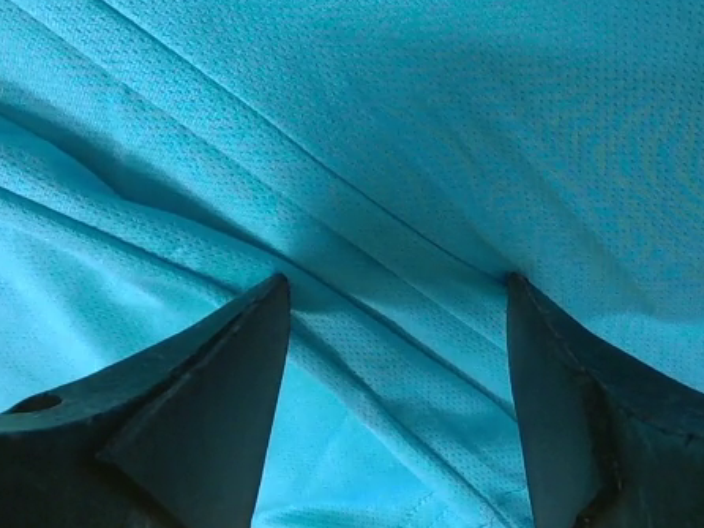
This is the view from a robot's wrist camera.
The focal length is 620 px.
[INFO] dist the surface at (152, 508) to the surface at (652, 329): 11.9 centimeters
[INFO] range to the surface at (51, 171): 14.0 centimeters
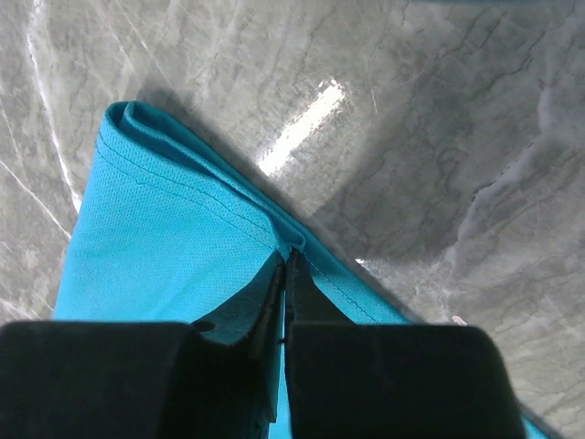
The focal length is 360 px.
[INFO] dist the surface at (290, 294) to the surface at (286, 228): 4.5 centimeters
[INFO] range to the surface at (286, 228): 14.1 centimeters
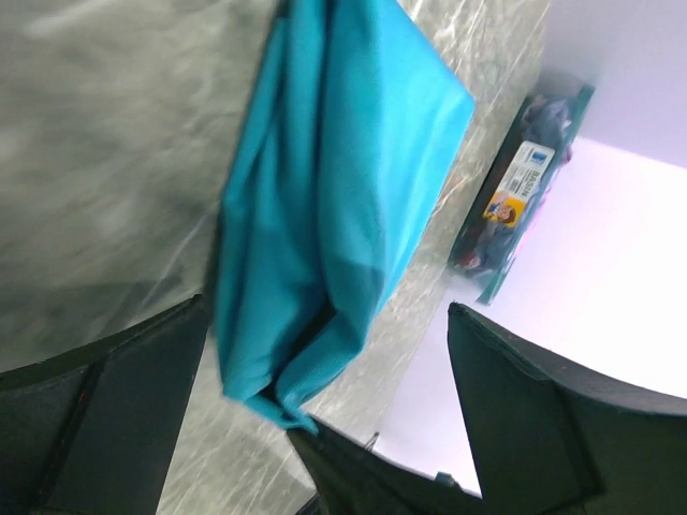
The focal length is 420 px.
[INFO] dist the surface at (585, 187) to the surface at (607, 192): 3.7 centimeters
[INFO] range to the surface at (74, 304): 12.7 centimeters
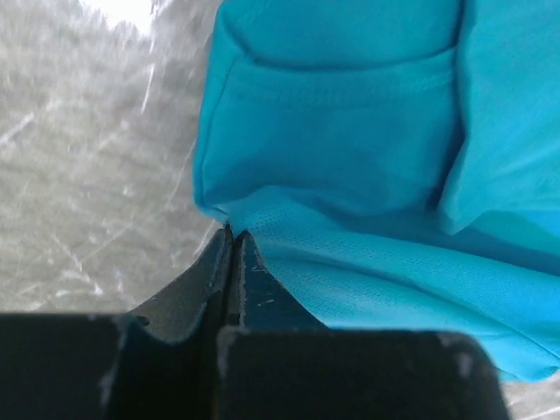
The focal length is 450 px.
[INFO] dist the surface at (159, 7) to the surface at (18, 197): 10.5 centimeters
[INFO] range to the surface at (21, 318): 3.4 centimeters
